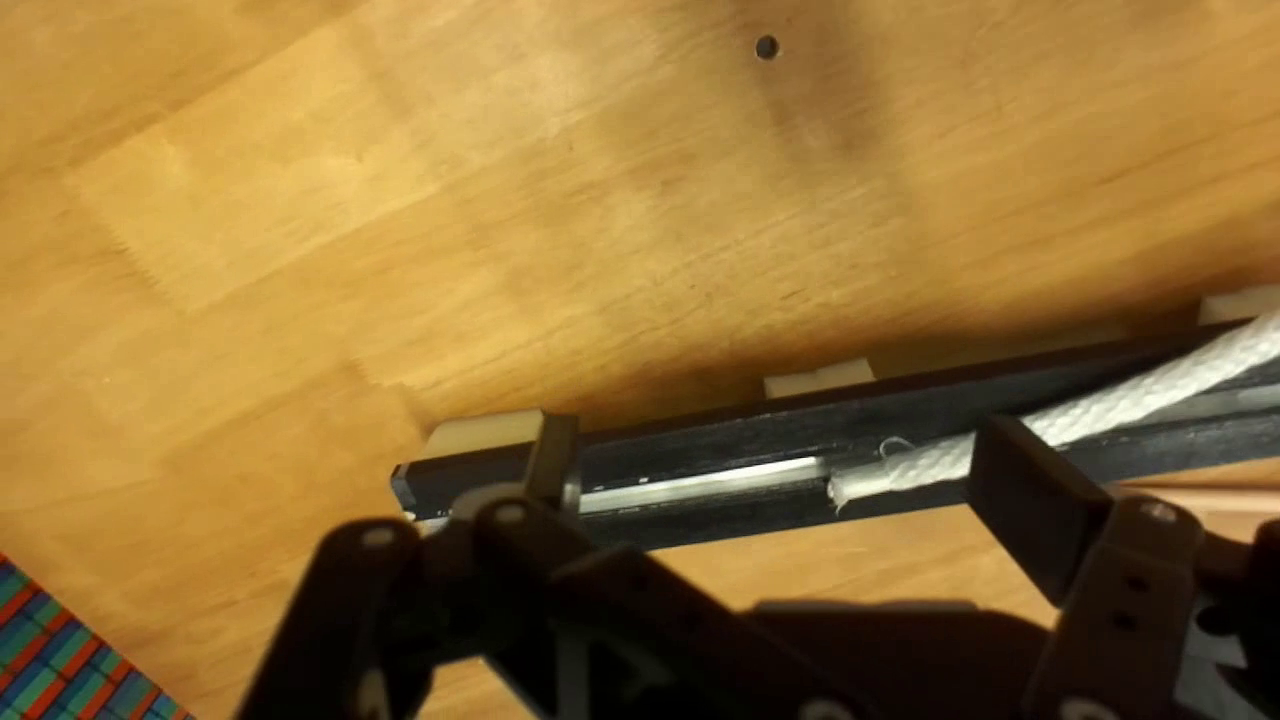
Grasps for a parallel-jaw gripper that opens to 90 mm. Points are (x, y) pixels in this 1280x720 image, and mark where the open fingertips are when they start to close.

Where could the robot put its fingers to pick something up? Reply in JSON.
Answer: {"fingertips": [[882, 436], [898, 493]]}

